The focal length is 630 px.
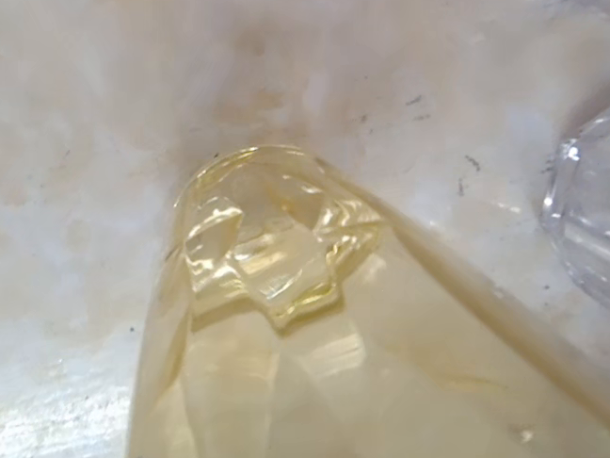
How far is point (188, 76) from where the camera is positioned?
205 millimetres

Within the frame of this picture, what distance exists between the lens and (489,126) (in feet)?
0.782

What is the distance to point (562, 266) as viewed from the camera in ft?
0.851

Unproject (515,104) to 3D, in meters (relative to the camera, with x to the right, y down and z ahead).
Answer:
(0.066, -0.041, 0.239)

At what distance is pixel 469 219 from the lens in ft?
0.805

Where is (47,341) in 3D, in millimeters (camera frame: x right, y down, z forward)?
(-91, 38, 214)

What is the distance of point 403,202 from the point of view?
0.778ft

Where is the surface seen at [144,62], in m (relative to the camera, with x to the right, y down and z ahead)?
(-0.052, -0.051, 0.200)

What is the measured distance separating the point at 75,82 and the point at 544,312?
7.13 inches

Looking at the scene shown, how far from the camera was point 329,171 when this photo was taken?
22.6 centimetres

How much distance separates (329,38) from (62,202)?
0.103 metres

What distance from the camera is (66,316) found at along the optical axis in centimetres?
21.4

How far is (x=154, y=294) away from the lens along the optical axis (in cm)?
22.0

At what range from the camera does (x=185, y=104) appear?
207 mm
